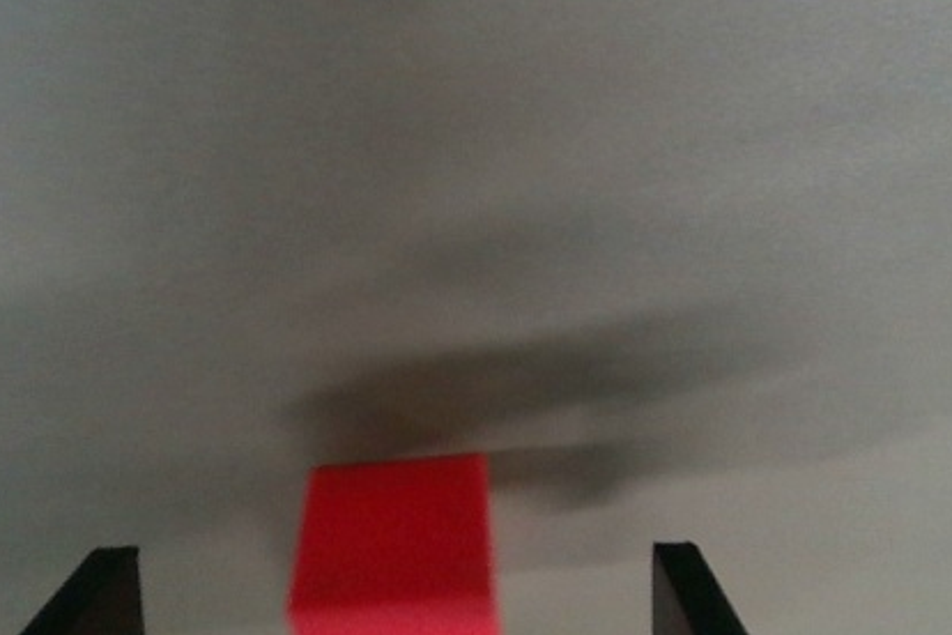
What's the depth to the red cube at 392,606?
around 0.154 m
